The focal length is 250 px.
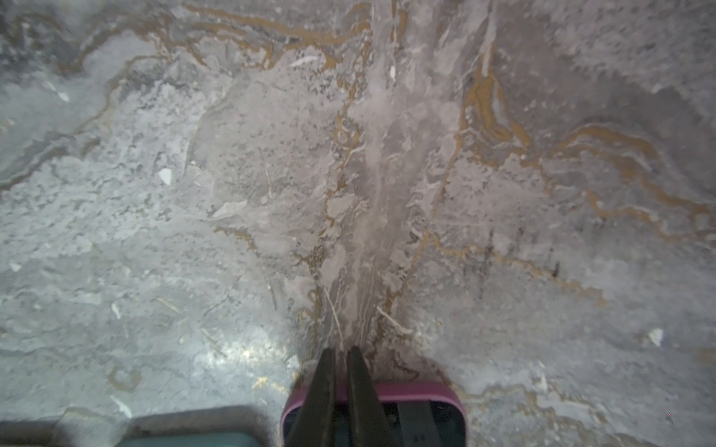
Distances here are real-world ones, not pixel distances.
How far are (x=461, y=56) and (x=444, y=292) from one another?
0.08 m

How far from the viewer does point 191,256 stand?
0.329ft

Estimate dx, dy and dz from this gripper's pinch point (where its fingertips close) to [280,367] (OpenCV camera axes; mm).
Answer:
(-24, 8, 10)

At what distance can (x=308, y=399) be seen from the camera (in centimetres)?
6.9

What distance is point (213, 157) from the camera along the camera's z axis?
9.5 cm

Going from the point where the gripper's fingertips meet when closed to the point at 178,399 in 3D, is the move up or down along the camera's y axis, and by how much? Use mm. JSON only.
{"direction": "down", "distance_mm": 23}

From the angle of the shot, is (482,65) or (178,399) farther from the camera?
(178,399)

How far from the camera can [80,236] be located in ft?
0.33

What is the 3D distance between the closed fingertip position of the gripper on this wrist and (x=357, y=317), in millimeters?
17

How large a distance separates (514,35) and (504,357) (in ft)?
0.37

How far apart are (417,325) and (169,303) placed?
101 mm

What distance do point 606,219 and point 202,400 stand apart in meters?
0.17

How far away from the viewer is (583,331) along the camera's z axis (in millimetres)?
97

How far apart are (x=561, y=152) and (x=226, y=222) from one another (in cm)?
12.6

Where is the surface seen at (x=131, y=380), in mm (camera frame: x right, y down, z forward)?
(-91, 66, 109)

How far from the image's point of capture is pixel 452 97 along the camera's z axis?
0.09 metres

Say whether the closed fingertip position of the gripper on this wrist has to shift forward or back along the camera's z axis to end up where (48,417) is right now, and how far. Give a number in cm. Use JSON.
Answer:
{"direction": "forward", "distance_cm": 1.9}

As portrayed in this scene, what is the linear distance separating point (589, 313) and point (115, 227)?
189 mm

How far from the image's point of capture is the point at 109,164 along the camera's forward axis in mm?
97

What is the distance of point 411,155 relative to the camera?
0.301 feet

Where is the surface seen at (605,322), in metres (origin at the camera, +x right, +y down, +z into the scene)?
(0.103, 0.037, 0.097)

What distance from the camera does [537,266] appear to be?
0.10 m

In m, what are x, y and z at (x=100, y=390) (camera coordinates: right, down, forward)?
(-0.105, 0.071, 0.110)
